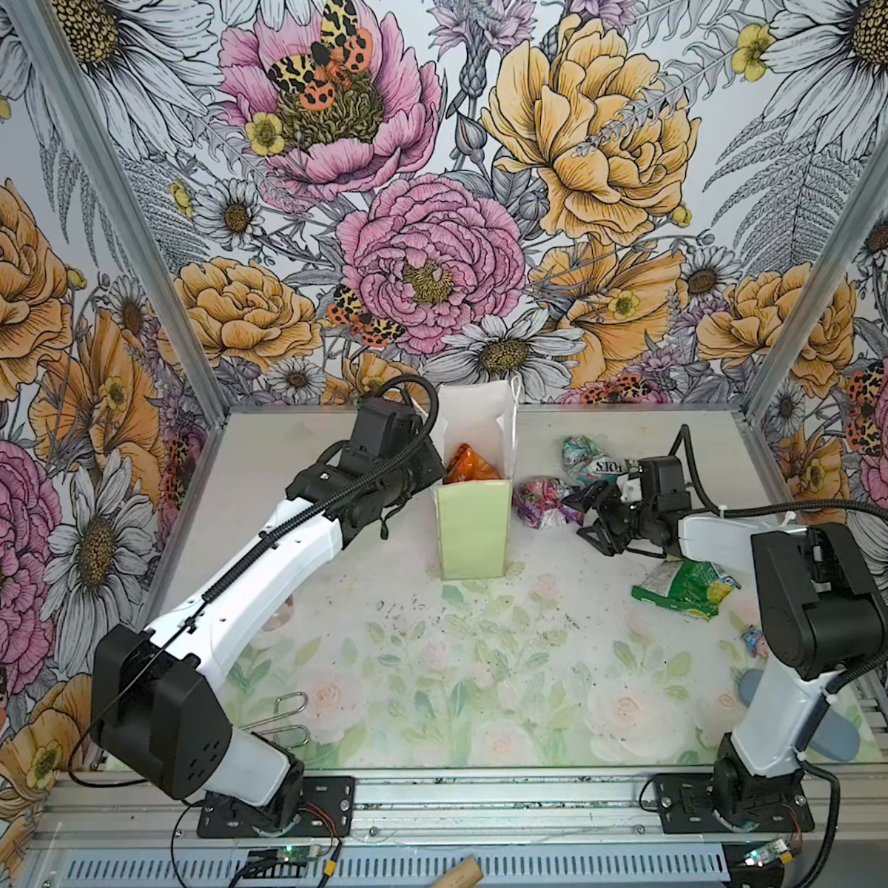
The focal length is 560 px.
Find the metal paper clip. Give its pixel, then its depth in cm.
(262, 724), 82.6 cm
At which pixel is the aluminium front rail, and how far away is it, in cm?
(570, 810), 76.9 cm
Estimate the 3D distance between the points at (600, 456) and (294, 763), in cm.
70.7
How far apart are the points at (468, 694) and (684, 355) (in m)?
0.800
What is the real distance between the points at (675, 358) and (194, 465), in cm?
104.3
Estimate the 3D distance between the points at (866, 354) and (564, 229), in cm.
54.6
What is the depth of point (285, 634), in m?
0.914
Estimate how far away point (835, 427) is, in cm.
101.6
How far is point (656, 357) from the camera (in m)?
1.182
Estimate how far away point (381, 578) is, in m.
0.978
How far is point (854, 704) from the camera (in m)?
0.847
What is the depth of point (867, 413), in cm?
93.7
